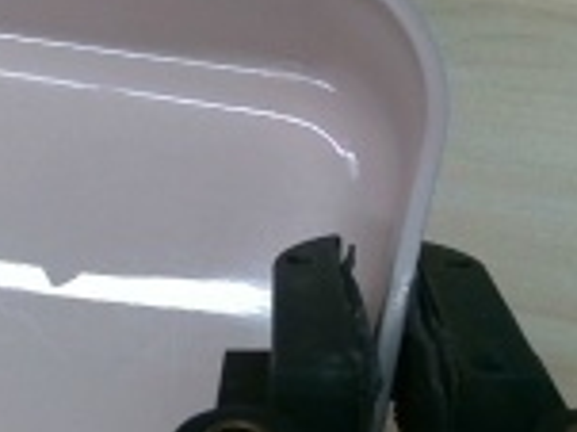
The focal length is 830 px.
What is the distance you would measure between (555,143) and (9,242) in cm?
12.8

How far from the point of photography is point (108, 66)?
0.163m

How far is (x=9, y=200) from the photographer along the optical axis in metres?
0.161

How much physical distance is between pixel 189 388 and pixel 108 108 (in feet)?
0.189

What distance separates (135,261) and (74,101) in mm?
36

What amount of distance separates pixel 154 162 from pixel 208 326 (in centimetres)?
3.3

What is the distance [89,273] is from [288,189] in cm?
4.0

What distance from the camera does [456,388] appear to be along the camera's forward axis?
75 mm

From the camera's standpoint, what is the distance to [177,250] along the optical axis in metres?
0.149

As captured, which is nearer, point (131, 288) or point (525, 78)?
point (131, 288)

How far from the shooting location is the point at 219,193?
0.150m

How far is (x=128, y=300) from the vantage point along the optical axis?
0.485 feet

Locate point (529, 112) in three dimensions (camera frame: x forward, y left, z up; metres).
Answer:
(0.206, -0.059, 0.025)

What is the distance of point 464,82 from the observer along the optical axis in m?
0.210

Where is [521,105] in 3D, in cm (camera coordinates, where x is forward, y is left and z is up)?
(20.6, -5.8, 2.7)

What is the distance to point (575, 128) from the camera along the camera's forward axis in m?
0.203

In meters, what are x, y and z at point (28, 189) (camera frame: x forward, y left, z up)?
(0.161, 0.050, 0.005)

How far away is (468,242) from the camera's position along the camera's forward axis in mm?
200

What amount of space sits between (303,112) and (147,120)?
0.031m

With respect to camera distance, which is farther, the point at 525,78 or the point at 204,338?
the point at 525,78
